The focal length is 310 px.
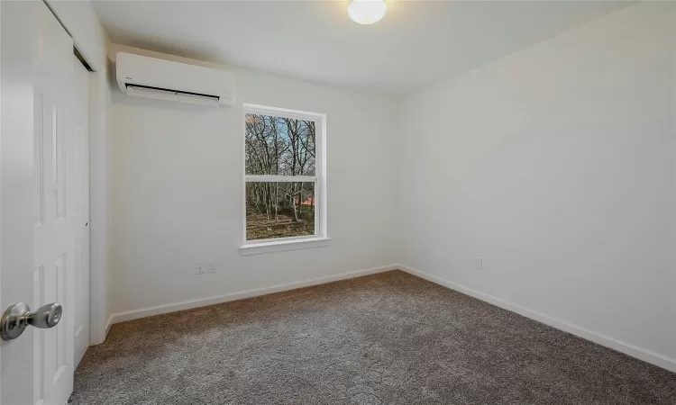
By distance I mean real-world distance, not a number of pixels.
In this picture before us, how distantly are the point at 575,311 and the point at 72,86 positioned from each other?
3749mm

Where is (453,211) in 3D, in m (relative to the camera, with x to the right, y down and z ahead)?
(1.30, 0.11, 3.47)

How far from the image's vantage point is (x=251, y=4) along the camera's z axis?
2080mm

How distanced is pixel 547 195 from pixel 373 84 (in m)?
2.13

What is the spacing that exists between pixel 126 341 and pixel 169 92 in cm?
202

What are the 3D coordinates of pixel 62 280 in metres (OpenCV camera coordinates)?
(-1.37, 0.39, 1.54)

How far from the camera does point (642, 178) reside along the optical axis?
81.9 inches

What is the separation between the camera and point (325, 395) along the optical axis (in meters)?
1.73

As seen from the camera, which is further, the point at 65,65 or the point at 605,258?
the point at 605,258

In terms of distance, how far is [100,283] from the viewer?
2238mm

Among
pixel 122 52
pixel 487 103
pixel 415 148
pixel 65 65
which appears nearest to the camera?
pixel 65 65

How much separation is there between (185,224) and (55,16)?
1.78 metres

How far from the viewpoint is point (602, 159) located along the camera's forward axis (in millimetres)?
2264

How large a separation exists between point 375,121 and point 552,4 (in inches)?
85.8

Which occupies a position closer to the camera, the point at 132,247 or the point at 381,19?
the point at 381,19

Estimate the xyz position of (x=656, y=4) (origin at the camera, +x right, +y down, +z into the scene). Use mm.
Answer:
(2053, -1275, 1993)

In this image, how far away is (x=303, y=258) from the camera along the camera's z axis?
3.55 metres

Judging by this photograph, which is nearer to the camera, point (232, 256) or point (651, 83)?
point (651, 83)

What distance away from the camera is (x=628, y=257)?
215cm

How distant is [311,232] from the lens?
3.80 meters

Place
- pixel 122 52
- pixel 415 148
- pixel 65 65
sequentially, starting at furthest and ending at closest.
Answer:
pixel 415 148, pixel 122 52, pixel 65 65

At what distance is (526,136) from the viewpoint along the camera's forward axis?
274cm

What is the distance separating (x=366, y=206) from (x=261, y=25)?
2357 millimetres
